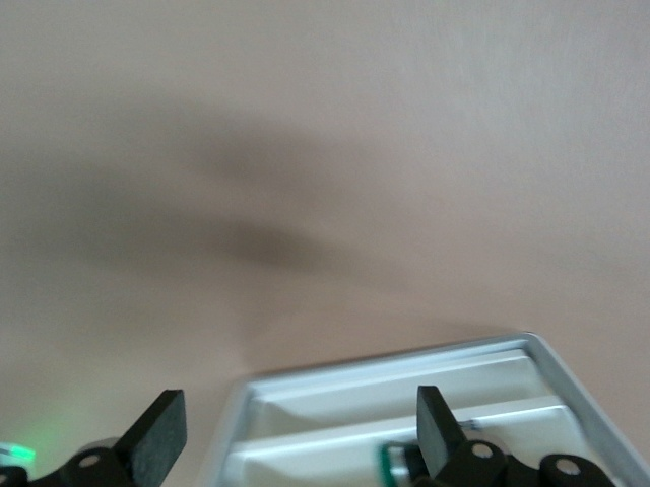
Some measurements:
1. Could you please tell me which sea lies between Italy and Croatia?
The Adriatic Sea lies between Italy and Croatia.
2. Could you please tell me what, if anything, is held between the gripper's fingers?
Nothing appears to be held between the gripper's fingers.
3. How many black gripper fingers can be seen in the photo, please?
Two black gripper fingers can be seen.
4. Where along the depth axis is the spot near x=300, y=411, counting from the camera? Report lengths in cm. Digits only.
37.1
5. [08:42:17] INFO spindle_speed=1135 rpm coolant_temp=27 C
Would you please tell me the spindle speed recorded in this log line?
The recorded spindle speed is 1135 rpm.
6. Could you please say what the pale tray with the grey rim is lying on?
On a plain beige surface
